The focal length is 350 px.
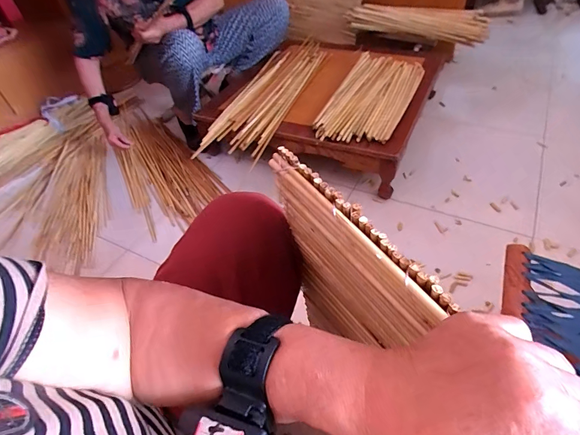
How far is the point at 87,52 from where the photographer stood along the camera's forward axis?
1.231m

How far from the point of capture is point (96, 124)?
1.409 meters

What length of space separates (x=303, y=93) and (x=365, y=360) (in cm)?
108.1

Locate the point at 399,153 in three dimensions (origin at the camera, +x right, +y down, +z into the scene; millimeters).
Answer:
(291, -171, 934)

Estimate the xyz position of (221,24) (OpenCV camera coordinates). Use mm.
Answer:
(-240, -675, 1227)

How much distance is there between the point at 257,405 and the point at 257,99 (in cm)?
106.8

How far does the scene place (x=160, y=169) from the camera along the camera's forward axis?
49.60 inches

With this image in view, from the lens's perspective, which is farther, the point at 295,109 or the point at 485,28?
the point at 485,28

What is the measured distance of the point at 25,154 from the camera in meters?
1.383

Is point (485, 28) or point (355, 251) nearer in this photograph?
point (355, 251)

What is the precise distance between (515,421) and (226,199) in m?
0.374

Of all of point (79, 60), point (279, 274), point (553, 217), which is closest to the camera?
point (279, 274)

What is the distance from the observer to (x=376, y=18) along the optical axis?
1.420 m

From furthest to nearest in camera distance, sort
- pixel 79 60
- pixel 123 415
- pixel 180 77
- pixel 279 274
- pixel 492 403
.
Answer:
pixel 79 60, pixel 180 77, pixel 279 274, pixel 123 415, pixel 492 403

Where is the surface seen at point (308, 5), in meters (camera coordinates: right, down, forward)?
(0.083, -0.962, 1.592)

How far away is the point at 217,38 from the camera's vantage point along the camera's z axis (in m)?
1.243

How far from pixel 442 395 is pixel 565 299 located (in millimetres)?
498

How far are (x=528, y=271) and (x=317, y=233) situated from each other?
41.1cm

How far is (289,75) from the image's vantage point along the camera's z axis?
127.0cm

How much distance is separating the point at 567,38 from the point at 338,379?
6.763 feet

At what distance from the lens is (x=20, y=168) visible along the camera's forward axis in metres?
1.365

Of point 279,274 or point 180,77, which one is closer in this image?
point 279,274

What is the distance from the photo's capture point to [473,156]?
1.138 meters
